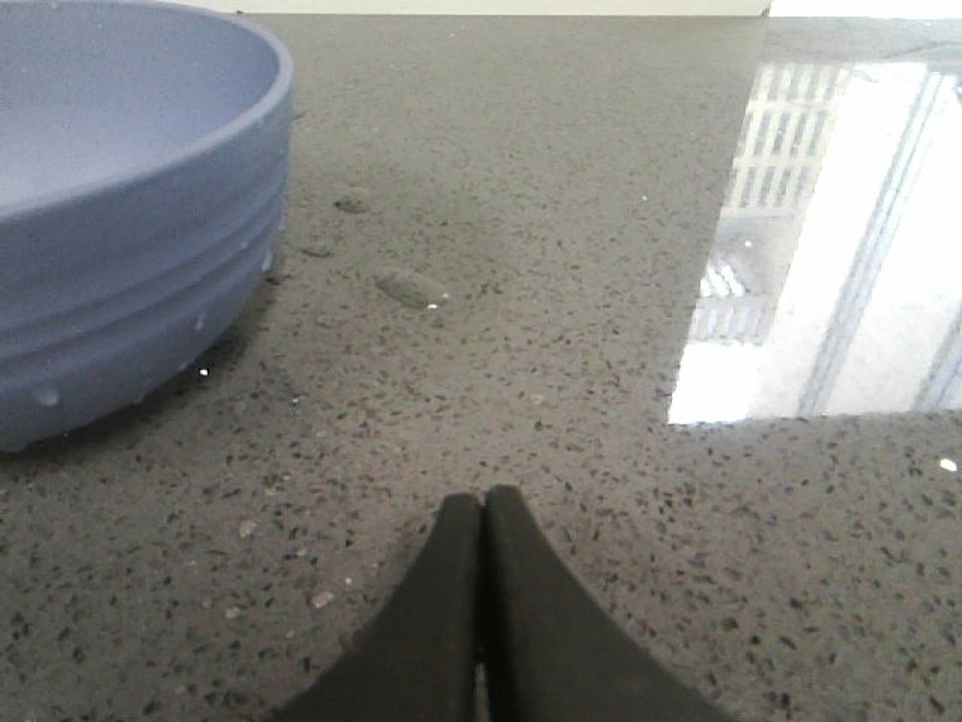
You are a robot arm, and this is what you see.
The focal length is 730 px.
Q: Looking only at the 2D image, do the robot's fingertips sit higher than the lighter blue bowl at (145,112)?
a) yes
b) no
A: b) no
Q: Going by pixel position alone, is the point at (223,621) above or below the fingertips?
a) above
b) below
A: b) below
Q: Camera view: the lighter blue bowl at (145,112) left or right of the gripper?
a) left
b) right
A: a) left
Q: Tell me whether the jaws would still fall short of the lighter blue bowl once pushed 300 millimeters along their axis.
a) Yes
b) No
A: b) No
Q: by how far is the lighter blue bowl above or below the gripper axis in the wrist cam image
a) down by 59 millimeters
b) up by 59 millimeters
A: b) up by 59 millimeters
